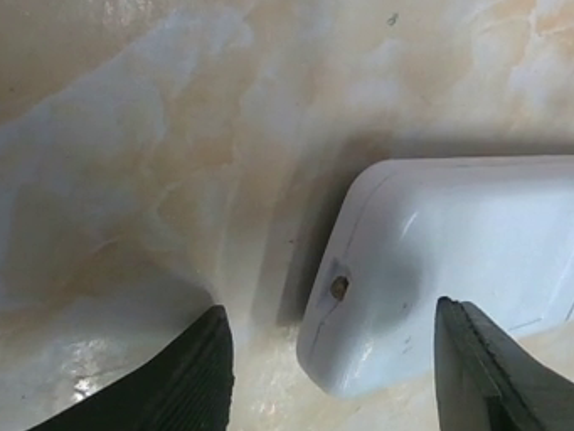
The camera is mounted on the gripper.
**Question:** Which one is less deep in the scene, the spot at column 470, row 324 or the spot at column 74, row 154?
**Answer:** I'd say the spot at column 74, row 154.

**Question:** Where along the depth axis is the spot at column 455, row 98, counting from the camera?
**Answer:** 0.16 m or so.

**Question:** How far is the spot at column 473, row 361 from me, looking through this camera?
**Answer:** It's 0.12 m away.

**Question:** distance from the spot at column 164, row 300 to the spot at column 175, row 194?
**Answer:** Approximately 0.02 m.

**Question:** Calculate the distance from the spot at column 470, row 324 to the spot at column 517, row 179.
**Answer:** Somewhere around 0.04 m.

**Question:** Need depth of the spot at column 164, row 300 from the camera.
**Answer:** Depth: 0.14 m.

